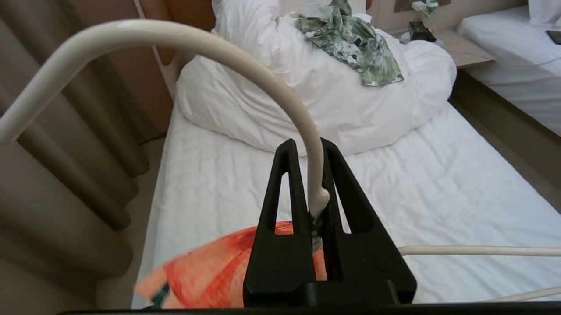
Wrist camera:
The direct distance between the surface at (523, 29) and the surface at (233, 36) works out to 5.4 feet.
The 3D distance between the surface at (67, 297) and the surface at (87, 285) comes to 0.6 feet.
The distance between the lens and the surface at (538, 22) is 5.0 feet.
The camera is separated from the surface at (67, 297) by 3.5 feet.
The camera is separated from the surface at (87, 285) by 4.1 feet.
